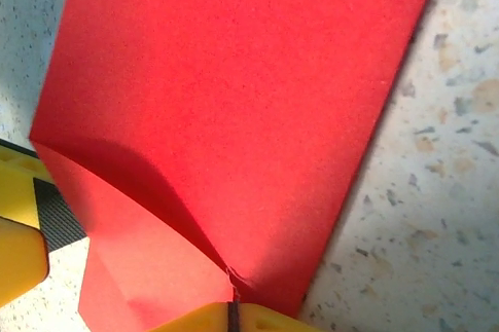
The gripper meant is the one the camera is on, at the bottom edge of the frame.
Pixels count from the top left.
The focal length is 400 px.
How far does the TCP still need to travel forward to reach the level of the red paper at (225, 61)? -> 0.9 inches.
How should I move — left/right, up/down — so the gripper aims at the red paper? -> Left: 0.1 inches, then up: 2.2 inches.
